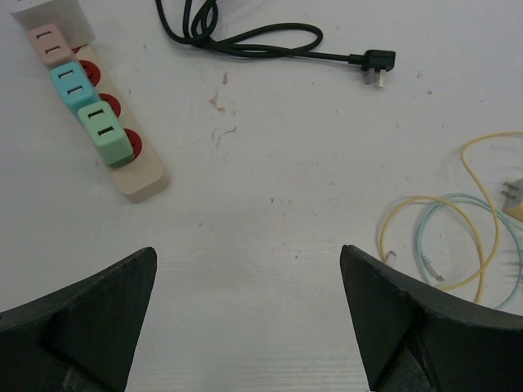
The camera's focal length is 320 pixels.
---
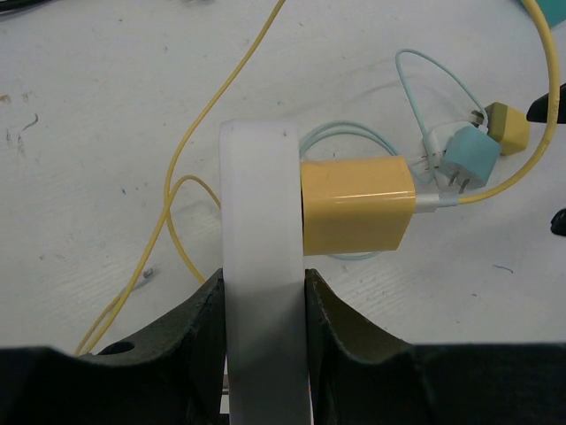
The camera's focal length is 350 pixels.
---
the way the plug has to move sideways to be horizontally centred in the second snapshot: left.
